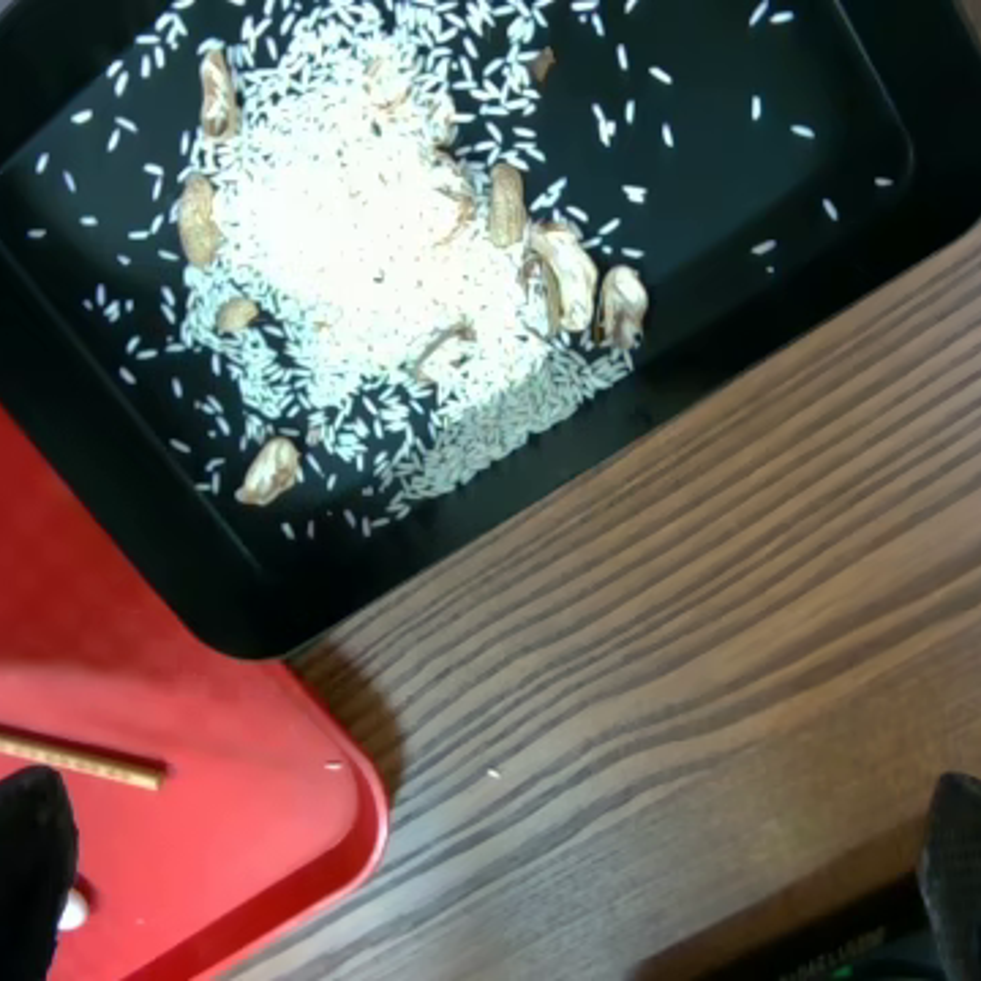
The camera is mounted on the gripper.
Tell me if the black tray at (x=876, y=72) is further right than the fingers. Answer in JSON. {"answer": true}
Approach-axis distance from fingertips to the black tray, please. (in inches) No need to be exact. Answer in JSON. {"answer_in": 8}
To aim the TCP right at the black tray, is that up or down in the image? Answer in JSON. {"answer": "up"}
